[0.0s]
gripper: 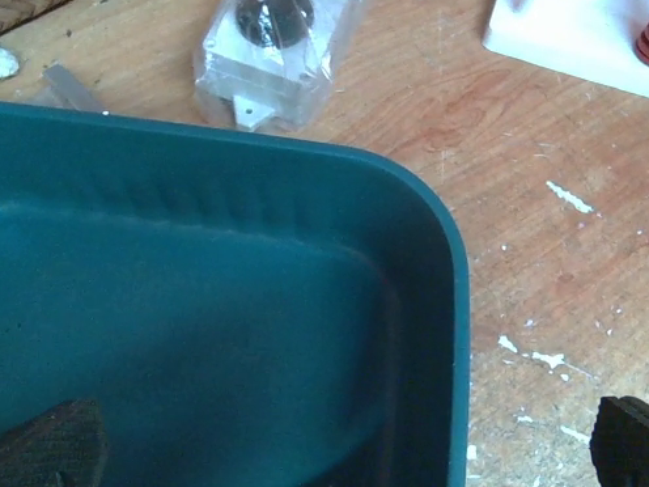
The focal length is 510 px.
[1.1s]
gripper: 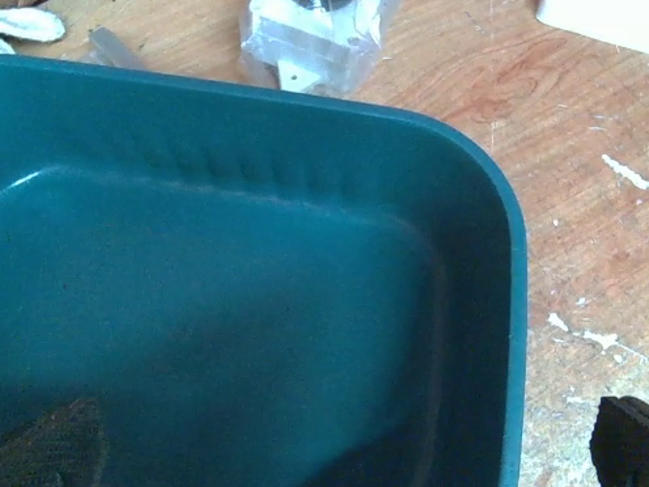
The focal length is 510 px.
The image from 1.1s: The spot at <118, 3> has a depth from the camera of 11.8 inches.
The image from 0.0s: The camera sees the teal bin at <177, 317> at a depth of 9.1 inches.
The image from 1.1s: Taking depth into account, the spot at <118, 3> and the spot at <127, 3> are 0.2 inches apart.
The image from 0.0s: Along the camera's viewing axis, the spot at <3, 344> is 8.8 inches out.
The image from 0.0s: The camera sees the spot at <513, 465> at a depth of 8.2 inches.
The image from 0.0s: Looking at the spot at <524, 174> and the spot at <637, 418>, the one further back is the spot at <524, 174>.
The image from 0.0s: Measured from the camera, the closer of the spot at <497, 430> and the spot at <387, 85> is the spot at <497, 430>.
